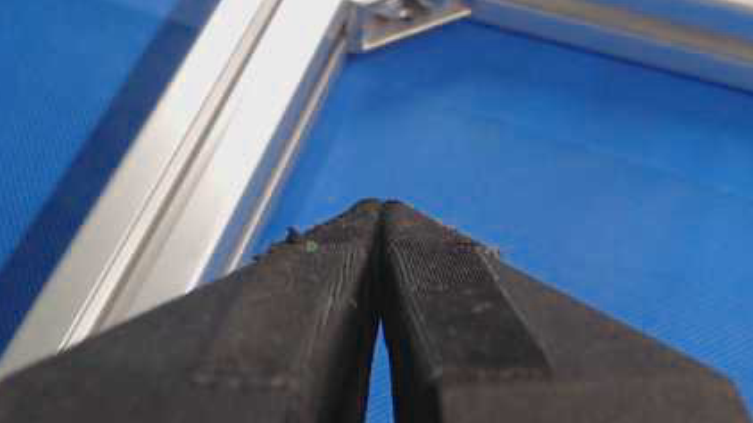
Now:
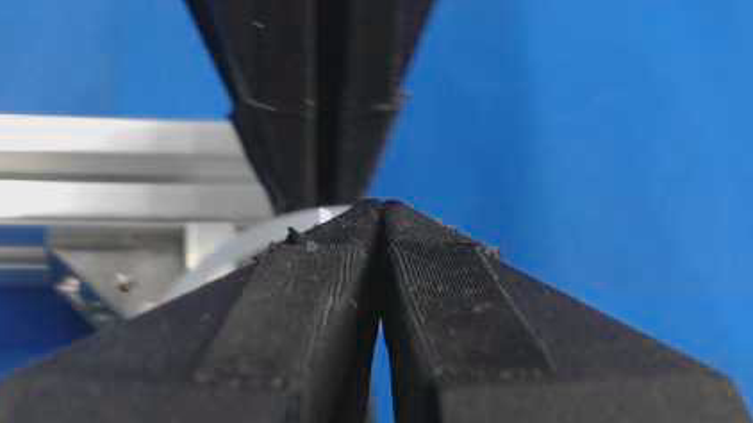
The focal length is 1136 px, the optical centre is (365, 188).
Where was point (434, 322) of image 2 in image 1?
on the gripper
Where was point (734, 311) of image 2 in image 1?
out of view
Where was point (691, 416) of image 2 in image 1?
on the gripper
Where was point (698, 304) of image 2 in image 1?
out of view
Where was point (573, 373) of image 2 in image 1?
on the gripper
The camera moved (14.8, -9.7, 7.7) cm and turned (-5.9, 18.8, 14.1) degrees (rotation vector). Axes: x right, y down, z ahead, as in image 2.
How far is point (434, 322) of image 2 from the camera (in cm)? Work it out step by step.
In image 1: it moves with the camera, so can't triangulate
Depth ≈ 9.4 cm
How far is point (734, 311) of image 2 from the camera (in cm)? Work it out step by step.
In image 1: out of view, so can't triangulate
Depth ≈ 29.7 cm
